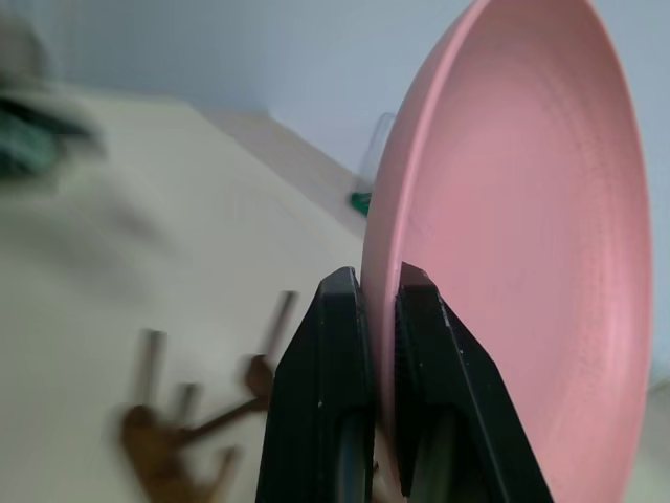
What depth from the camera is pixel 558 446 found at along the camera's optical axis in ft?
0.553

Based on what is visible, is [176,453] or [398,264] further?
[176,453]

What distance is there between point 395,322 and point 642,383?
18.3cm

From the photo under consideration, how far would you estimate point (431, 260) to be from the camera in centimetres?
12.1

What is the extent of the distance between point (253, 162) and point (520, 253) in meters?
0.592

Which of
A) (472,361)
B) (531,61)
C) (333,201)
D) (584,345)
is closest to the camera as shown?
(472,361)

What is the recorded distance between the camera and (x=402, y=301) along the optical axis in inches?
2.87

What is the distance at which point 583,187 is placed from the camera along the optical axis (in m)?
0.184

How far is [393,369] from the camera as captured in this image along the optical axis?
7.1 cm

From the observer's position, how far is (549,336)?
177 mm

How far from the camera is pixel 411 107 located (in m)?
0.083

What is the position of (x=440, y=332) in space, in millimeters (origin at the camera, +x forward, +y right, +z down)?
(68, 18, 13)

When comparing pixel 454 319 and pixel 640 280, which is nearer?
pixel 454 319

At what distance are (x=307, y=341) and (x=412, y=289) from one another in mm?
21

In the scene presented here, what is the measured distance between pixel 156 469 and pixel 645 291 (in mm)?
277

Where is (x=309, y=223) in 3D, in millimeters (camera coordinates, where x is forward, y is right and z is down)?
(580, -29, -39)

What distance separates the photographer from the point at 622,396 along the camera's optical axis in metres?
0.186

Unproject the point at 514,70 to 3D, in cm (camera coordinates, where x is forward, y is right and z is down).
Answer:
(13.9, 6.3, -6.1)

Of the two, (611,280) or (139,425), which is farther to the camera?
(139,425)

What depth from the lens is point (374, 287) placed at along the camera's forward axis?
77 mm

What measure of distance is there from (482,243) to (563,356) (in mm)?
84

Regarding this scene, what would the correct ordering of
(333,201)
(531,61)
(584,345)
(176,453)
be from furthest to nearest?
(333,201) > (176,453) > (584,345) > (531,61)

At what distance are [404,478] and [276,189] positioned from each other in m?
0.594
